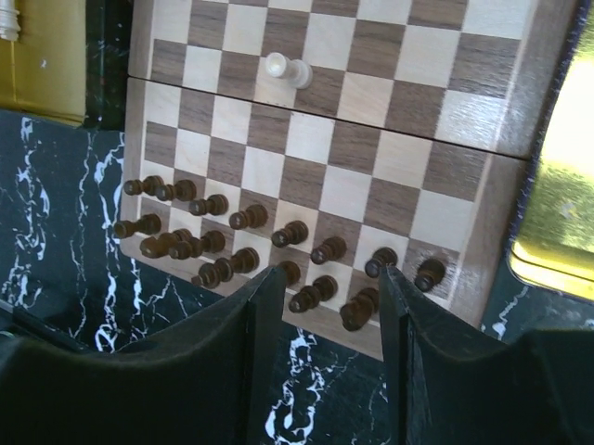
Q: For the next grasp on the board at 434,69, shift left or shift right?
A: right
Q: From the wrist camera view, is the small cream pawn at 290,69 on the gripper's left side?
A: Yes.
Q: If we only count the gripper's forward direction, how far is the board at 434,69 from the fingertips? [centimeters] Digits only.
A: 12.4
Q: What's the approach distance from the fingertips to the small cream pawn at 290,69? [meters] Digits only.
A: 0.139
